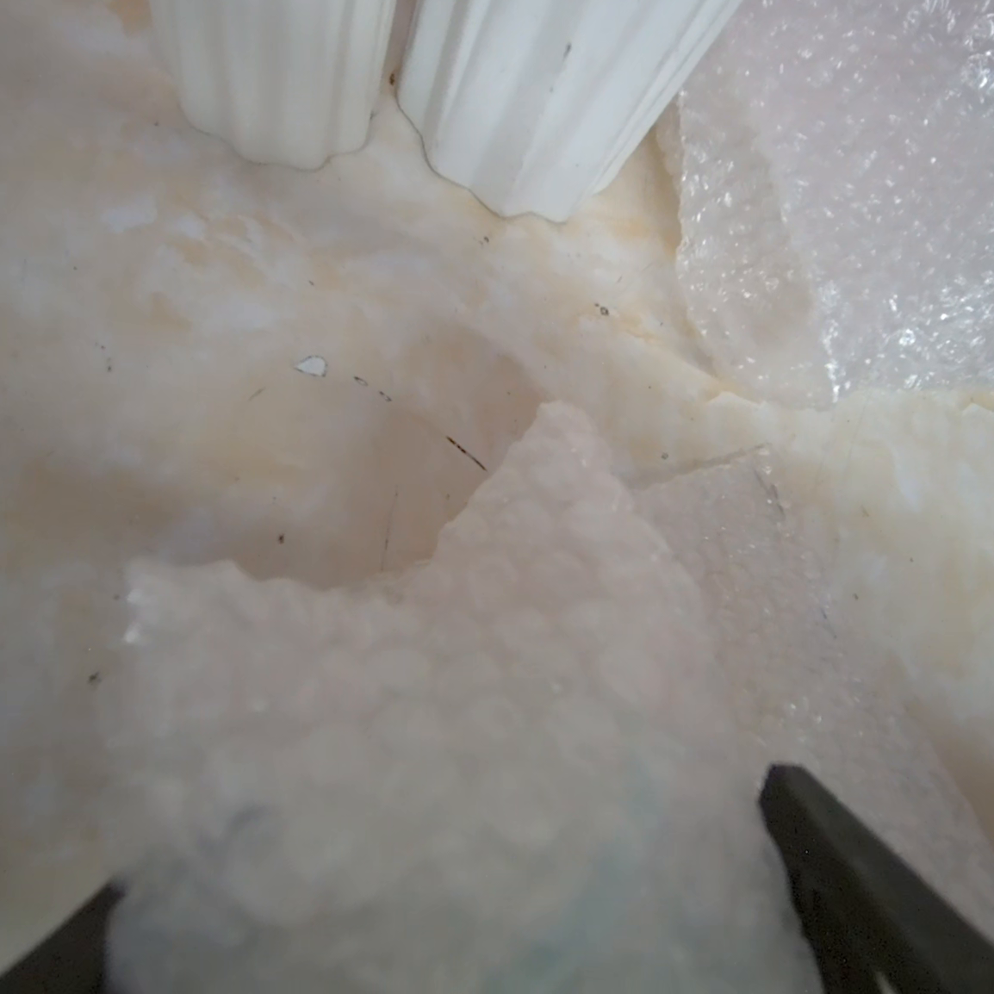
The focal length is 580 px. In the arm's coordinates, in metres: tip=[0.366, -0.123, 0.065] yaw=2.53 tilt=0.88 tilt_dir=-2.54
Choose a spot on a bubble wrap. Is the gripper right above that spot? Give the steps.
Bubble wrap: at (908, 209)
Spot straight below the gripper: (425, 762)
Offset right in the image ≈ 0.129 m
Offset up in the image ≈ 0.148 m
Image right, in the arm's axes = (cos(yaw), sin(yaw)) = (cos(2.53), sin(2.53)) = (-0.819, 0.574)
Image up, in the arm's axes = (-sin(yaw), cos(yaw)) = (-0.574, -0.819)
Move = offset right × image right + offset up × image up = 0.129 × (-0.819, 0.574) + 0.148 × (-0.574, -0.819) = (-0.191, -0.047) m
Target = tip + move = (0.366, -0.123) + (-0.191, -0.047) = (0.175, -0.170) m
Distance to move = √((-0.191)² + (-0.047)²) = 0.197 m
Lined up (within 0.02 m)? 0.197 ≥ 0.02, so no
